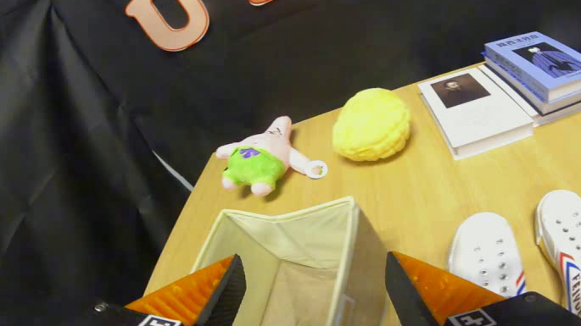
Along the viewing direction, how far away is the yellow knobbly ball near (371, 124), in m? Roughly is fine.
0.45 metres
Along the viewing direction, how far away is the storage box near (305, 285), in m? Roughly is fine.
0.36 metres
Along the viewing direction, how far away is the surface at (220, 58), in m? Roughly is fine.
0.78 metres
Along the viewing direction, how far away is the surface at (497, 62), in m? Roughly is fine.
0.44 metres
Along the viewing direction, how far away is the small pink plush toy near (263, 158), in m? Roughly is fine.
0.55 metres
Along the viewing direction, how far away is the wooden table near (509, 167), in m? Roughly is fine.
0.34 metres
